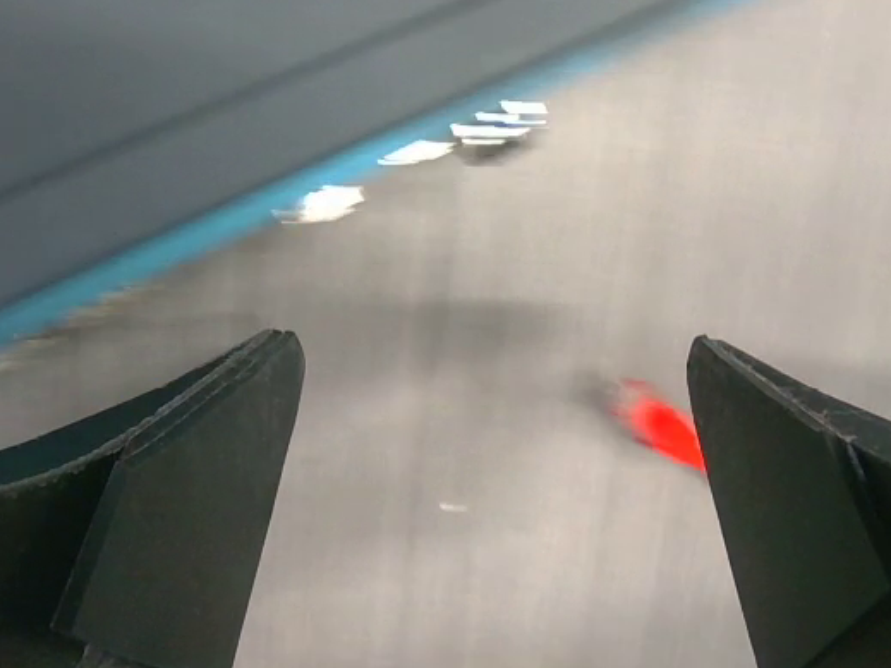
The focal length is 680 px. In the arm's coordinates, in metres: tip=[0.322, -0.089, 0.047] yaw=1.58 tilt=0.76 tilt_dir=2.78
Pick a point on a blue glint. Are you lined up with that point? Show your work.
Blue glint: pixel (230, 222)
Going straight down, the gripper lands at: (452, 313)
Offset right in the picture: about -0.052 m
Offset up in the picture: about 0.030 m
Picture right, in the arm's axes = (cos(yaw), sin(yaw)) = (cos(1.58), sin(1.58)) = (-0.009, 1.000)
Picture up, in the arm's axes = (-sin(yaw), cos(yaw)) = (-1.000, -0.009)
Move = offset right * picture right + offset up * picture up = -0.052 * (-0.009, 1.000) + 0.030 * (-1.000, -0.009) = (-0.030, -0.052) m
Goal = tip + move = (0.322, -0.089) + (-0.030, -0.052) = (0.292, -0.141) m
Length of the move = sqrt((-0.030)^2 + (-0.052)^2) = 0.060 m
Lined up (within 0.02 m)? 0.060 >= 0.02, so no
